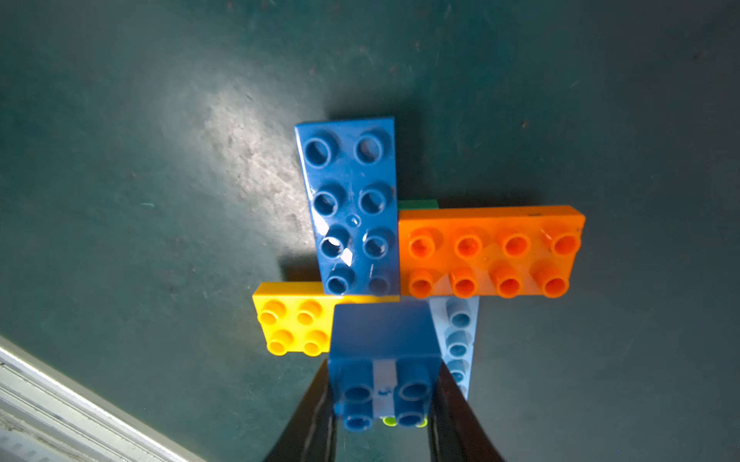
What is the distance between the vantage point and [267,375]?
0.172m

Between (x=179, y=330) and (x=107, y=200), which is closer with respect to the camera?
(x=107, y=200)

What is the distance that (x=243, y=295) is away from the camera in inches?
5.76

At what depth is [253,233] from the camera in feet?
0.425

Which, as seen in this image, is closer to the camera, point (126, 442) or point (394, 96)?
point (394, 96)

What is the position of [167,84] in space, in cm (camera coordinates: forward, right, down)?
(10.5, -8.3, -5.5)

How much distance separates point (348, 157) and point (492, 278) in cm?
6.9

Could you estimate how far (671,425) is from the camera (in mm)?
163

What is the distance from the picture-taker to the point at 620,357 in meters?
0.143

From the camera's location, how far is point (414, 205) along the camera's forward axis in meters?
0.113

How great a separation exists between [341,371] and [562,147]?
11.3 cm

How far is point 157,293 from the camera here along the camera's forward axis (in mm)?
151

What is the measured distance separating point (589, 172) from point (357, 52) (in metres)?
0.103

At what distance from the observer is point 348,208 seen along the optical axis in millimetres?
95

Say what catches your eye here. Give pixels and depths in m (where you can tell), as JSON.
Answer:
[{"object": "square blue brick", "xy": [382, 335], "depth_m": 0.083}, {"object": "dark blue brick", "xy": [349, 205], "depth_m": 0.094}, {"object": "orange brick", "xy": [490, 253], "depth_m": 0.099}, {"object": "yellow brick", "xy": [291, 318], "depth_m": 0.120}, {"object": "dark green brick", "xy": [417, 205]}, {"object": "light blue brick", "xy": [459, 335], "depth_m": 0.115}]

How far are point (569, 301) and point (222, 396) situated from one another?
0.227 meters

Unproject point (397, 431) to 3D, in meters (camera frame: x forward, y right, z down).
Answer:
(0.184, 0.019, 0.134)

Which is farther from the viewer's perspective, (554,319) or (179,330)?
(179,330)
